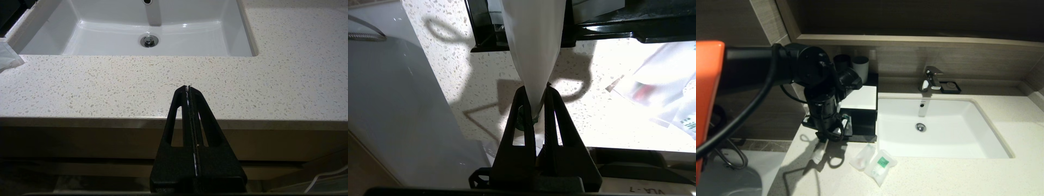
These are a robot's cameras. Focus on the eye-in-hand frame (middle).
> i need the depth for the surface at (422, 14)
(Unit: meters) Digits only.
0.199
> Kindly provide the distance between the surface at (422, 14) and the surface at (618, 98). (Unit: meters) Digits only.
0.244
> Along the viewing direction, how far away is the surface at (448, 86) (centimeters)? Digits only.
25.2
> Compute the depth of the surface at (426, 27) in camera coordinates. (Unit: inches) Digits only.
8.2
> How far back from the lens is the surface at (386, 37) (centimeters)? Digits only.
50.3
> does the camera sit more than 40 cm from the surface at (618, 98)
Nope.
